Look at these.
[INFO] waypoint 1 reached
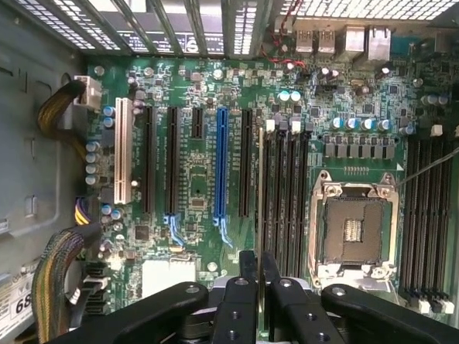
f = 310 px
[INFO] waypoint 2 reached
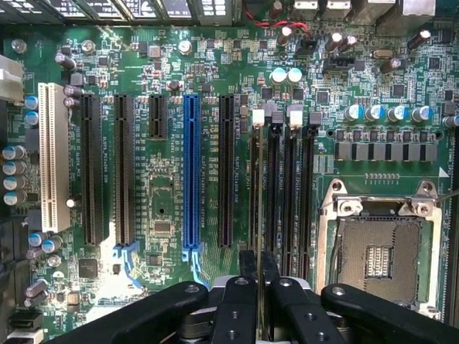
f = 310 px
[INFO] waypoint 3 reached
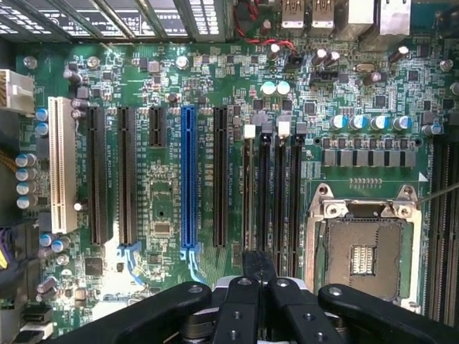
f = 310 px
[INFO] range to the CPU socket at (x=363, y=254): 8 in
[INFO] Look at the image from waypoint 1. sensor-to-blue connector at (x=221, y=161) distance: 10 in
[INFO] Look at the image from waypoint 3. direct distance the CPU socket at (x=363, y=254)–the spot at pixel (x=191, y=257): 4 in
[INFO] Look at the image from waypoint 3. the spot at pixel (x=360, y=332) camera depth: 4 in
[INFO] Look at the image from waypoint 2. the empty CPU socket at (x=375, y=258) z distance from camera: 7 in
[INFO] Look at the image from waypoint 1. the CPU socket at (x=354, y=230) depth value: 10 in
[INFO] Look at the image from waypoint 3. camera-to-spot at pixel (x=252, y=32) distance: 8 in
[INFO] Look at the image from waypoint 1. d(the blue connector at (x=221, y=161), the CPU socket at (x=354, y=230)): 5 in
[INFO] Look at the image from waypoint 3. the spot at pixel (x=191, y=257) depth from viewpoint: 7 in
